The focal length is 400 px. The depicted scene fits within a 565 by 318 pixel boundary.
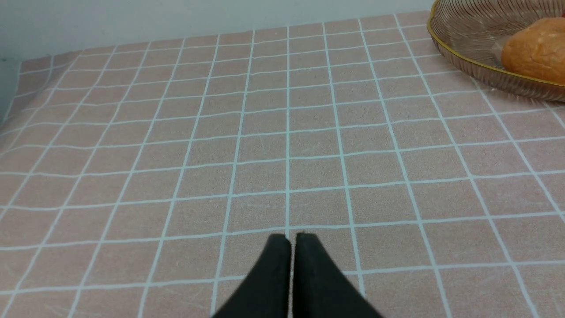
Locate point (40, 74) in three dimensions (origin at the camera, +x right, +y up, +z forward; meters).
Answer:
(-0.309, 0.114, 0.508)

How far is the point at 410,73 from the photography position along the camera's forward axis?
421 mm

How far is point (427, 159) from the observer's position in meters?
0.324

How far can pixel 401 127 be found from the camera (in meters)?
0.358

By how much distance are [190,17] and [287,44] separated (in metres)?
0.138

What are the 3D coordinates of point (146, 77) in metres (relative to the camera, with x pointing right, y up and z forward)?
(-0.163, 0.103, 0.474)

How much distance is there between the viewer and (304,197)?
30.9 centimetres

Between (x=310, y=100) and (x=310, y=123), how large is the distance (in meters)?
0.039

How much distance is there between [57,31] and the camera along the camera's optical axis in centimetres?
52.8

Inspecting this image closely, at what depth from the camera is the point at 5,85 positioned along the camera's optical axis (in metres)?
0.495

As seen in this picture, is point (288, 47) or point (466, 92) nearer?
point (466, 92)

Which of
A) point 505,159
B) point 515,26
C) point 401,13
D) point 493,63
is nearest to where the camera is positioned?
point 505,159

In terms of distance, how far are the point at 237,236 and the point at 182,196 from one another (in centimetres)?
6.5

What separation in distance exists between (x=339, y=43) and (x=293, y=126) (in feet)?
0.543

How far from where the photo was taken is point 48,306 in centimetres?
26.1

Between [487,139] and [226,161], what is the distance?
0.725 ft

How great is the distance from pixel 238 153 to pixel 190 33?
0.873 ft

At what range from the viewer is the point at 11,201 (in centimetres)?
33.9

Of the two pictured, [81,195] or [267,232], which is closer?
[267,232]

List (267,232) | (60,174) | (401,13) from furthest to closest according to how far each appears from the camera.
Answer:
1. (401,13)
2. (60,174)
3. (267,232)

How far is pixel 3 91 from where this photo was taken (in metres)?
0.485

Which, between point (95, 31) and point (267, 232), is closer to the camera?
point (267, 232)

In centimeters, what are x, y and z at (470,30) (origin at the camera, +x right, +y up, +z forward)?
(21.0, 15.1, 45.2)
